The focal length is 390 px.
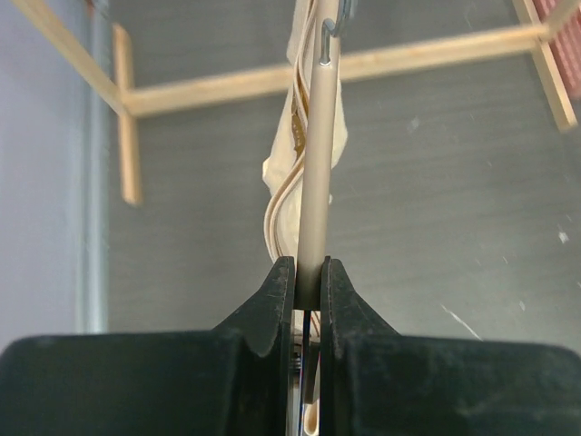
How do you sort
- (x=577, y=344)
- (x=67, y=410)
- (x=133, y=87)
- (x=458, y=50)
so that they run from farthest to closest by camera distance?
1. (x=133, y=87)
2. (x=458, y=50)
3. (x=577, y=344)
4. (x=67, y=410)

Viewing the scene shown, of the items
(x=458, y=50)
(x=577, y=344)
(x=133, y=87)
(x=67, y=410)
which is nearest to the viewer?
(x=67, y=410)

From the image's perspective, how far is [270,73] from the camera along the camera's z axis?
1.716ft

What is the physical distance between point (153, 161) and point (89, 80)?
0.123m

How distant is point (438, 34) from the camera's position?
569 millimetres

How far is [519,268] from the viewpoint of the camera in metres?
0.477

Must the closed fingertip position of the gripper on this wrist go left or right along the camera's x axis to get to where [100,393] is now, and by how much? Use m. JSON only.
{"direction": "left", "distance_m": 0.020}

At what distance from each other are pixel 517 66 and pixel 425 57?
0.143m

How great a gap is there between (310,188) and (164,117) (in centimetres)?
47.7

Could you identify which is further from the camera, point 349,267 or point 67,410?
point 349,267

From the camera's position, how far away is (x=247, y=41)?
0.586 m

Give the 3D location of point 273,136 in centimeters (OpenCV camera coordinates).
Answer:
(-2.2, -11.2, 54.2)

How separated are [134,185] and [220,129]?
5.37 inches

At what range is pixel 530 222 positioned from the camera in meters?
0.490

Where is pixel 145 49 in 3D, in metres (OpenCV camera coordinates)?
(-0.215, -0.251, 0.594)

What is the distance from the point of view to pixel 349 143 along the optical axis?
0.534 meters

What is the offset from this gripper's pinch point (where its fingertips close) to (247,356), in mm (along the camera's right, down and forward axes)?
(-10, -4, -108)

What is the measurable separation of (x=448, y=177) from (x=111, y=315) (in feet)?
1.536

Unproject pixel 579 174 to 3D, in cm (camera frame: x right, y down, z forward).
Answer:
(38.7, -5.8, 50.1)

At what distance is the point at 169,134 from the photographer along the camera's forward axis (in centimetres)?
55.5

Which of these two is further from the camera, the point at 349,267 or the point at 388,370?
the point at 349,267

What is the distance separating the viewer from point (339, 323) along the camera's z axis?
8.2 cm

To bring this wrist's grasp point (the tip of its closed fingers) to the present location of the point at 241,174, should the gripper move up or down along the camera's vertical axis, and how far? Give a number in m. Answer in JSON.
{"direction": "up", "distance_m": 0.077}

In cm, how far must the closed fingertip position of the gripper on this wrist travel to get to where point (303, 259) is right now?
1.5

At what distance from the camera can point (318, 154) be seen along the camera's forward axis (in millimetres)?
144

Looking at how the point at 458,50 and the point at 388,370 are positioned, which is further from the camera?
the point at 458,50

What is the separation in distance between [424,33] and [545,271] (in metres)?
0.375
